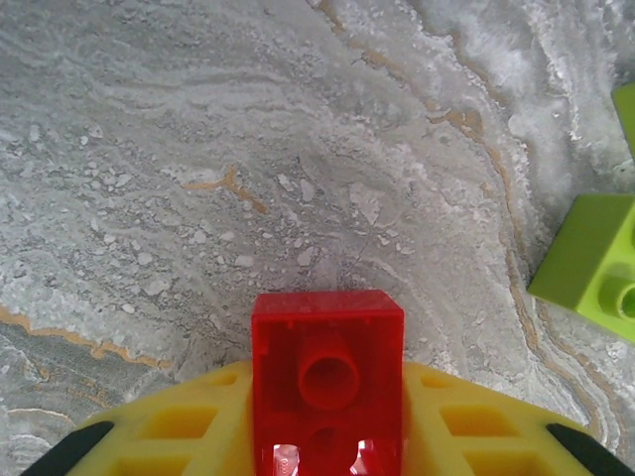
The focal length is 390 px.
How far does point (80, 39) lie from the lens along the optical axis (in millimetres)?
89

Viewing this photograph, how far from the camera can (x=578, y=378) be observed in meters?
0.115

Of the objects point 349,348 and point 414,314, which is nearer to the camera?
point 349,348

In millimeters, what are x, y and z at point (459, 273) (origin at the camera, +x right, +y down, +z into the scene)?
(38, 9, 107)

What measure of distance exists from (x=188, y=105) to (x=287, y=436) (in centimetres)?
8.0

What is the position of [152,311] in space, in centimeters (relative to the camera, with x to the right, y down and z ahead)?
(-4.3, 1.9, 9.8)

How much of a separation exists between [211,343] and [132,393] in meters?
0.024

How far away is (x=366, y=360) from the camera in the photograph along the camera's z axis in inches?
3.30

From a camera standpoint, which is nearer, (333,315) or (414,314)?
(333,315)

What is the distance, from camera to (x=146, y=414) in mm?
67

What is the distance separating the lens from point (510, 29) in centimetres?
10.1

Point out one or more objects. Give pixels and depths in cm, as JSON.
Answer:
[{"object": "red lego", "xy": [327, 342], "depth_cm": 8.1}]

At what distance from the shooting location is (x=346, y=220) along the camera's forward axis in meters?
0.101

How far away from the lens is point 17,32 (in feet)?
0.288

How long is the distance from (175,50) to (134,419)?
80 millimetres

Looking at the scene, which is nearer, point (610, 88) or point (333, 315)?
point (333, 315)

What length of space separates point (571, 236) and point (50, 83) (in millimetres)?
136

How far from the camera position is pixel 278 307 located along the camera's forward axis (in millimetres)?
87
